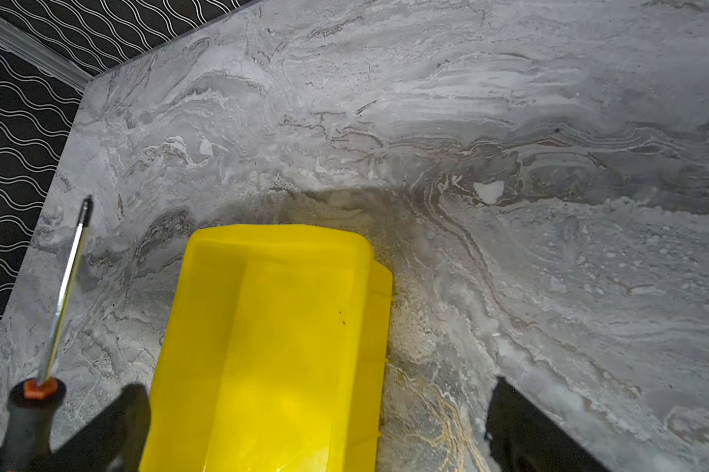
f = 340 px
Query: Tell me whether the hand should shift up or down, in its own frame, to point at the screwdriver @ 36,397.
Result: The gripper should go down.
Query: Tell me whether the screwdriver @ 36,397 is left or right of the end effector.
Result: It's left for the screwdriver @ 36,397.
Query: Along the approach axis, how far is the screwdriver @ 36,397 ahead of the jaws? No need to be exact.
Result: 6 cm from the fingertips.
